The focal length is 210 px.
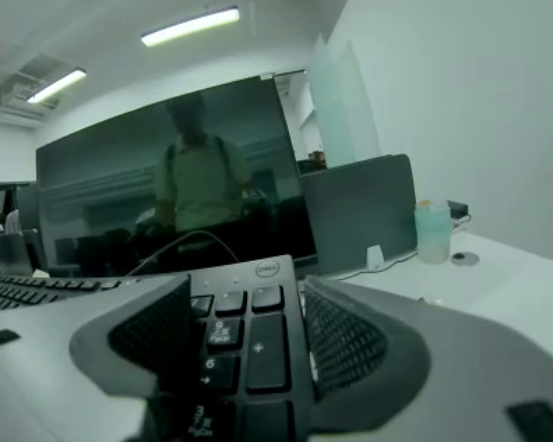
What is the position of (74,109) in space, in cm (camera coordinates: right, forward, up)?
(-345.5, 227.3, 175.9)

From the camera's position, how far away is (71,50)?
1643 mm

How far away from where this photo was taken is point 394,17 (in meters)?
1.009

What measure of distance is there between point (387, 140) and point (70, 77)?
12.754 feet

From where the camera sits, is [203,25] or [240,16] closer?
[203,25]

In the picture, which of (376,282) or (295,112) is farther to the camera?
(295,112)

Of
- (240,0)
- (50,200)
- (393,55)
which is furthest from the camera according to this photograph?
(240,0)

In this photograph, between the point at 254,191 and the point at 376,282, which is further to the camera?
the point at 376,282

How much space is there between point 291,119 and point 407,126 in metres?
2.307

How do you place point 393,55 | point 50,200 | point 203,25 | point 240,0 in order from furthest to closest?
point 240,0 → point 203,25 → point 393,55 → point 50,200

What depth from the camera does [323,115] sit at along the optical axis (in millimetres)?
2490

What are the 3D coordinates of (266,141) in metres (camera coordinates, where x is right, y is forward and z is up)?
(-0.016, 0.346, 0.137)

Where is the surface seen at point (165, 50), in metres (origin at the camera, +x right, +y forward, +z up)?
(-1.642, 2.214, 2.523)

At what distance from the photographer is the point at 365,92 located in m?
1.856

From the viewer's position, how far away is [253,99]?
0.337 m

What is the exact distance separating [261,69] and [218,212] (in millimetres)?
3003

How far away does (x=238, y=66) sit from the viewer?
2.428 meters

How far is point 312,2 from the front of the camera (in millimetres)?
2199

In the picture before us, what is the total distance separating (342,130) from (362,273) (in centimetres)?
216.8

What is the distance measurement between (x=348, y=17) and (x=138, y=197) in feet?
8.287

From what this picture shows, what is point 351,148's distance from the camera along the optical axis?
7.310 ft

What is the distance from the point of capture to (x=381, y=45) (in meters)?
1.289

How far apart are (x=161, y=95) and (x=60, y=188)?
3005 millimetres
